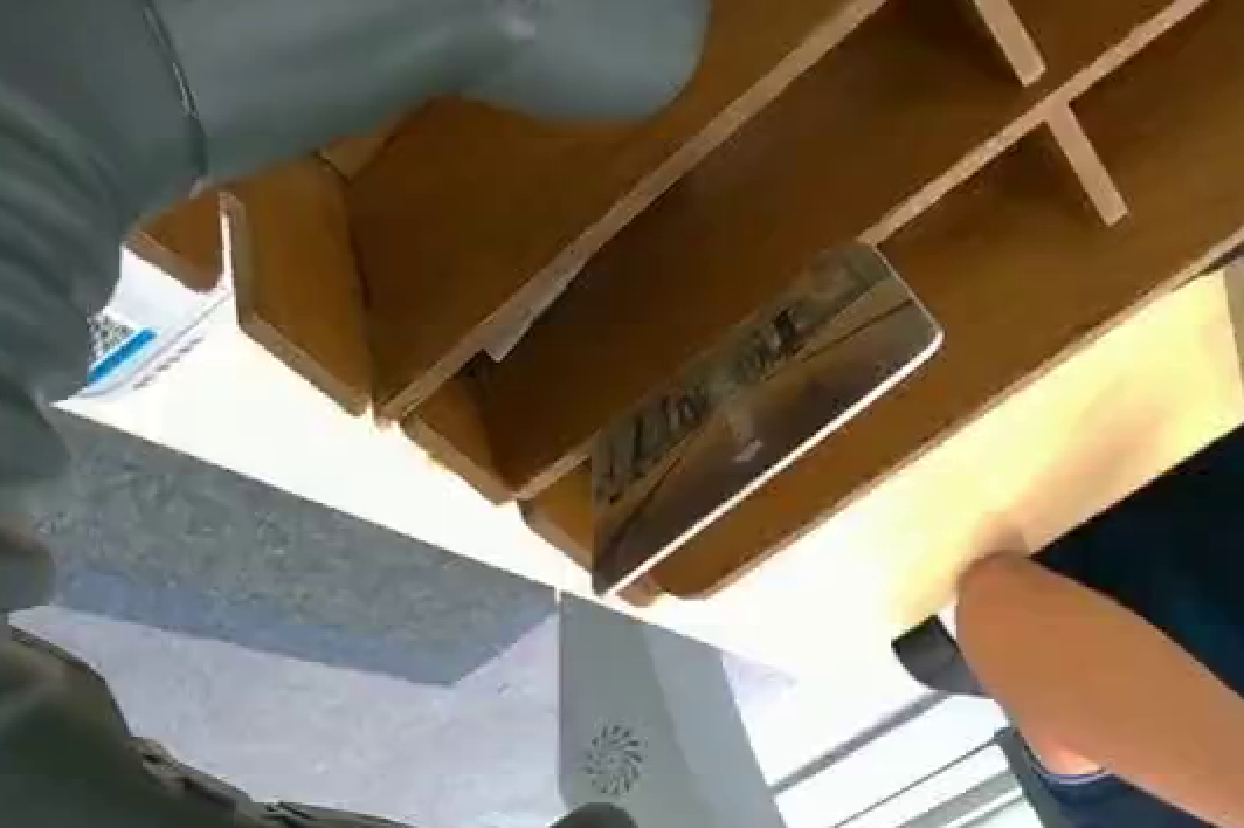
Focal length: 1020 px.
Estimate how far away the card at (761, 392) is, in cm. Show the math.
Actual size ≈ 5.4 cm
Edges: (594, 520), (906, 282)
Apparent size = √((906 − 594)² + (520 − 282)²) = 392 px
Depth = focal length × actual size / apparent size = 1020 × 5.4 / 392 = 14.1 cm
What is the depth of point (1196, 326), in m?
0.452
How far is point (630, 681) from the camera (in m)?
1.381
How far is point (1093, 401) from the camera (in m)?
0.476
